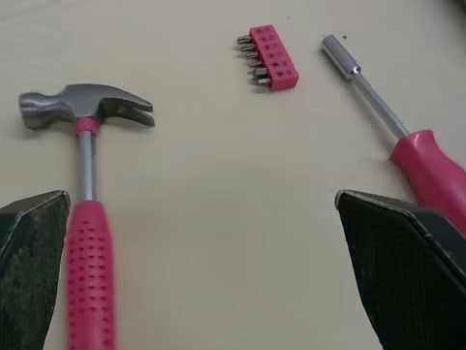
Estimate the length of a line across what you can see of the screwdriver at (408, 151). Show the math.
Real span ~ 2.3 cm
Edges: (395, 164), (431, 132)
Span in the image = sqrt((431 - 395)**2 + (164 - 132)**2) = 48 px
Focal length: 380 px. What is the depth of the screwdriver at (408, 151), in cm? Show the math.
Distance from the camera = focal length * real span / span in the image = 380 * 2.3 / 48 = 18.2 cm
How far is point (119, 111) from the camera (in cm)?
22.2
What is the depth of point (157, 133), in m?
0.22
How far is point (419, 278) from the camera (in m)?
0.07
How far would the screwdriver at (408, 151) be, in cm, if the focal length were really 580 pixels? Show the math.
Distance from the camera = focal length * real span / span in the image = 580 * 2.3 / 48 = 27.8 cm
